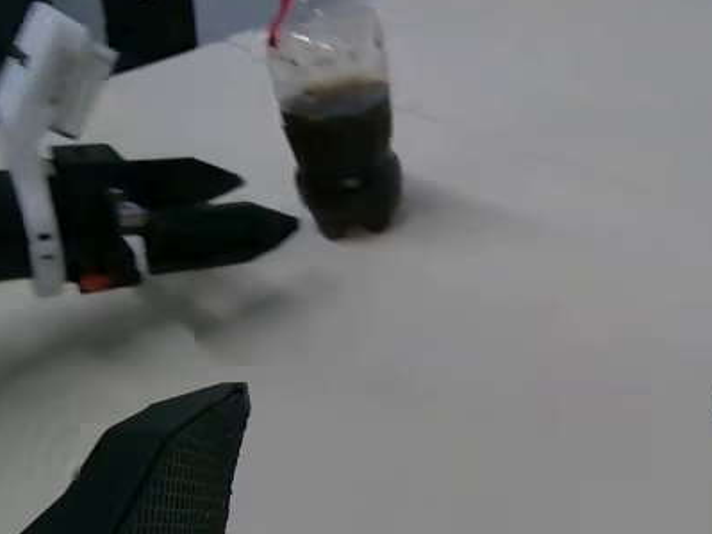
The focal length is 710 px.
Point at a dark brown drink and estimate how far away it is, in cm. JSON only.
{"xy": [338, 124], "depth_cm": 34.3}
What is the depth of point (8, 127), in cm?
27.0
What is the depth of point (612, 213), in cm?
36.4
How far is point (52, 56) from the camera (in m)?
0.269
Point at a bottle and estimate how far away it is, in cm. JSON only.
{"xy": [325, 38], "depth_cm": 32.7}
